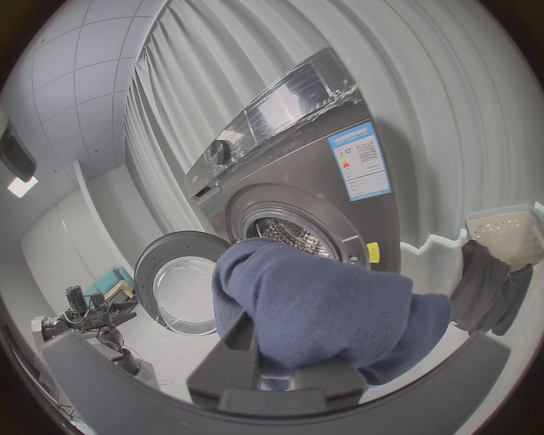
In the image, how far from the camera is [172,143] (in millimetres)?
1136

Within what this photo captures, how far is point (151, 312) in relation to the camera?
400mm

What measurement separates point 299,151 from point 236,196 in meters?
0.226

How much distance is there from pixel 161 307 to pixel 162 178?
159.7 centimetres

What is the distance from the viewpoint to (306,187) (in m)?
0.262

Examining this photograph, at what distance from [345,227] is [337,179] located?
98 millimetres

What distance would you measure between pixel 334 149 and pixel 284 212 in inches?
6.75

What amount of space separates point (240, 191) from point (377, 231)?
31.4 cm

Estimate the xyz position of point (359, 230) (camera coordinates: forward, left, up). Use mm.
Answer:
(248, -161, -26)

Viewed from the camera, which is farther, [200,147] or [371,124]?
[200,147]

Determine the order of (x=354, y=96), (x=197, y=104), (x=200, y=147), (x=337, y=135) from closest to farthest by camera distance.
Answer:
1. (x=354, y=96)
2. (x=337, y=135)
3. (x=197, y=104)
4. (x=200, y=147)

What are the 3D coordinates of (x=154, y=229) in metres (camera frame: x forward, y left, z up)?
(3.122, 2.995, -0.318)

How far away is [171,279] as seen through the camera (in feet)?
1.404

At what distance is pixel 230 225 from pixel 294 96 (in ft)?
1.369

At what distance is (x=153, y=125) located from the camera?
1.114m

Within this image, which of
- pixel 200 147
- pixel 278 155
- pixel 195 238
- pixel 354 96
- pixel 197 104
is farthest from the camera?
pixel 200 147

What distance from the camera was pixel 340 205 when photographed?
243mm

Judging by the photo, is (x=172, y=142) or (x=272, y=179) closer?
(x=272, y=179)

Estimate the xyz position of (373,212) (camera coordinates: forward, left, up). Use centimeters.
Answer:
(21.7, -16.8, 0.7)

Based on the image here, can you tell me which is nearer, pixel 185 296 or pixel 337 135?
pixel 337 135

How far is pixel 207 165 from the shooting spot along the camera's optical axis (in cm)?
37.3

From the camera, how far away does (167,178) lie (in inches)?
54.46

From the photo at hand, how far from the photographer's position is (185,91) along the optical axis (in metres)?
0.850
